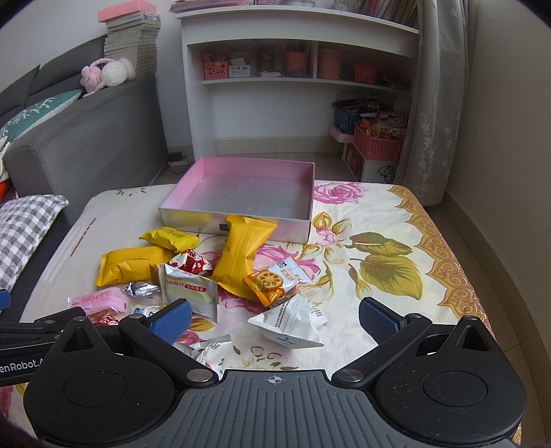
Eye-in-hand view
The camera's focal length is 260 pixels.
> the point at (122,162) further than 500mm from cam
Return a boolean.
true
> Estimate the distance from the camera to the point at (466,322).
about 70mm
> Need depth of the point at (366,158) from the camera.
about 1004mm
